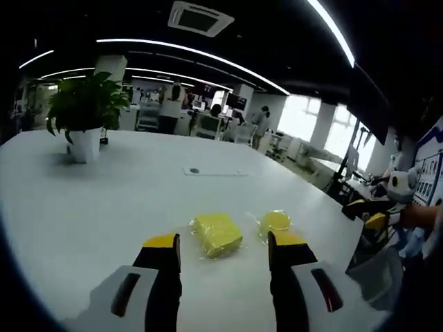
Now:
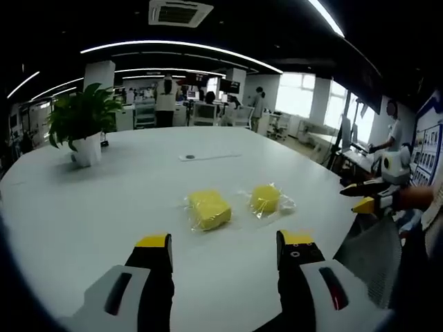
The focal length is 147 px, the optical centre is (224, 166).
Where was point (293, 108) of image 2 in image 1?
[295, 130]
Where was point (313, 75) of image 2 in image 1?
[319, 100]
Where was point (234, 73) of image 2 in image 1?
[241, 89]
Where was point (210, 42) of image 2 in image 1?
[224, 54]
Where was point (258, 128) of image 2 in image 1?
[259, 147]
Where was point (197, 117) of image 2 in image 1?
[200, 128]
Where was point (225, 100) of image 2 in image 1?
[230, 115]
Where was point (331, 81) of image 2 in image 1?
[337, 108]
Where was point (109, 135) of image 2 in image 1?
[109, 132]
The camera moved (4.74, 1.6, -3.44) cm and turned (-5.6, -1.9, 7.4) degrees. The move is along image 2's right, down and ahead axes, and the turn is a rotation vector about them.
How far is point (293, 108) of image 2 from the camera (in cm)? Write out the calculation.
Match in image 1: (295, 130)
Lens distortion: too large to triangulate
Depth ≈ 476.5 cm
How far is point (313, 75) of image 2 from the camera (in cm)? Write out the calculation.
Match in image 1: (319, 100)
Lens distortion: too large to triangulate
Depth ≈ 372.7 cm
